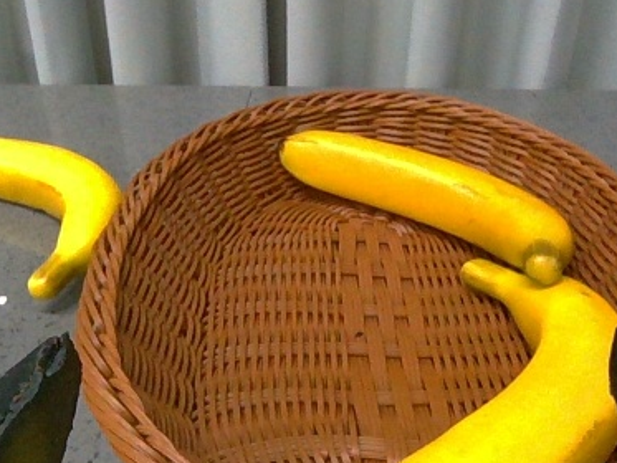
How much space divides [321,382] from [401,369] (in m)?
0.037

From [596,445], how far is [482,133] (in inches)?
8.91

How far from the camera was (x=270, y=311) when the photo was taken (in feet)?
1.102

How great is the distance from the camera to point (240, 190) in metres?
0.408

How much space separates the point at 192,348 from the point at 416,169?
16.5 cm

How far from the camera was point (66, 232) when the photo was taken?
1.175 ft

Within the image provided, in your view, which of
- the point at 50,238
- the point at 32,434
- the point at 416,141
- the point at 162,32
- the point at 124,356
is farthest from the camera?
the point at 162,32

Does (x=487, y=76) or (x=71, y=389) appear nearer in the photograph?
(x=71, y=389)

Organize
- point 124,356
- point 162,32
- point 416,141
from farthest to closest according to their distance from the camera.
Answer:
point 162,32
point 416,141
point 124,356

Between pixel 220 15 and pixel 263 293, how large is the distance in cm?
36.1

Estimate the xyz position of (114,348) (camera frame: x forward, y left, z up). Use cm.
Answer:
(23.1, 6.8, -4.1)

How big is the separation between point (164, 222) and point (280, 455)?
136mm

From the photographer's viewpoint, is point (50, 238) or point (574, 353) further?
point (50, 238)

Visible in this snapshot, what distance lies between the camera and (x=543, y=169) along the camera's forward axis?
0.385m

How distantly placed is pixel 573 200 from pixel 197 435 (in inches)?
9.14

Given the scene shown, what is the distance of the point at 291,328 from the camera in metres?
0.326

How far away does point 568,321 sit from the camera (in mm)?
283

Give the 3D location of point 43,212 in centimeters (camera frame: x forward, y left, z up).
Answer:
(42.7, 17.6, 1.3)

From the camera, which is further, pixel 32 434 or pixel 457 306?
pixel 457 306

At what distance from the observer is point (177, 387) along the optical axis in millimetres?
280

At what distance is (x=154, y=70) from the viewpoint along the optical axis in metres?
0.643

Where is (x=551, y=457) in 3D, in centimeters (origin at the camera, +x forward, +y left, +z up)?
(22.2, -7.9, -7.3)

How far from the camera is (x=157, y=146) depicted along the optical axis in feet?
1.703
